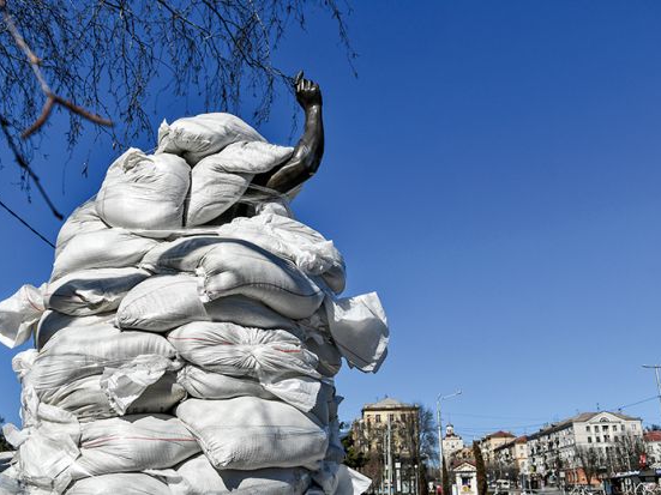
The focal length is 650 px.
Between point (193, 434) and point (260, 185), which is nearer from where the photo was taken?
point (193, 434)

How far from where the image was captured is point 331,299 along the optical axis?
3696 millimetres

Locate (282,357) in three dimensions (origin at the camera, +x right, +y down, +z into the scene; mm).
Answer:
(-237, 545, 3225)

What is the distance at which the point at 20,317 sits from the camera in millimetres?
3632

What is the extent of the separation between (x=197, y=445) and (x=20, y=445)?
840mm

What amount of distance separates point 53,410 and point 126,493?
0.58 meters

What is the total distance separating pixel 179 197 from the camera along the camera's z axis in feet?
12.1

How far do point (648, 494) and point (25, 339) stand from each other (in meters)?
24.6

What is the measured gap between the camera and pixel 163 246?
3.47 meters

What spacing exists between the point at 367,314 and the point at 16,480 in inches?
75.5

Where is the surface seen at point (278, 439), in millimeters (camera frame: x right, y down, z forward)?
(-239, 889, 3022)

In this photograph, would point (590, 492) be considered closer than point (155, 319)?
No

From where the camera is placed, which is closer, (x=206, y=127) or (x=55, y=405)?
(x=55, y=405)

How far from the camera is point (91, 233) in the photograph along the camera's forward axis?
11.9 ft

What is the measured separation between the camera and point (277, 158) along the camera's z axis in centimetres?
409

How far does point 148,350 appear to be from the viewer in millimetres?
3148

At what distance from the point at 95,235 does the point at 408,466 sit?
135ft

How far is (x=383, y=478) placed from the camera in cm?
3925

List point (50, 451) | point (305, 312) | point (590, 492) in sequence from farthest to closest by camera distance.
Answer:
point (590, 492)
point (305, 312)
point (50, 451)

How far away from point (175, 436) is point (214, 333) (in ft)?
1.65

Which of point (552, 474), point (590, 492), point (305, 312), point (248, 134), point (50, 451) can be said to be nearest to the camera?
point (50, 451)

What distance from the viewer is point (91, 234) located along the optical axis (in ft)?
11.8

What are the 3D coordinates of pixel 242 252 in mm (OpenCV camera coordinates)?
(-438, 24, 3269)
